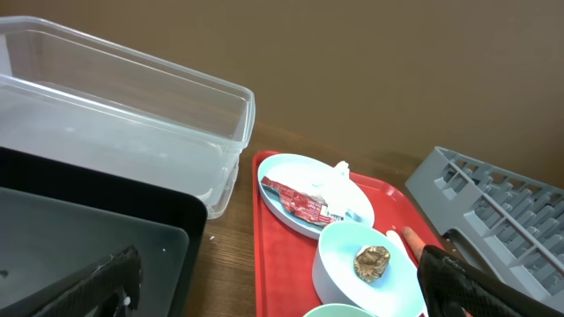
Prompt: Which sits closer to the camera, point (236, 277) or the white tissue at (339, 180), in this frame?
Response: point (236, 277)

Prompt: Which one's further back, point (21, 247) or point (62, 167)?
Response: point (62, 167)

Prompt: From the camera's point of view, is point (496, 248) or point (146, 171) farther away?
Response: point (496, 248)

Prompt: I'm trying to tell which is farther from the camera, point (189, 168) or point (491, 171).
Response: point (491, 171)

Prompt: How far off is the white tissue at (339, 180) from point (496, 248)?
Response: roughly 241mm

Prompt: For the log: distance between point (62, 167) and point (189, 168)?
Response: roughly 114mm

Prompt: distance point (21, 247) and point (491, 171)
Response: roughly 771mm

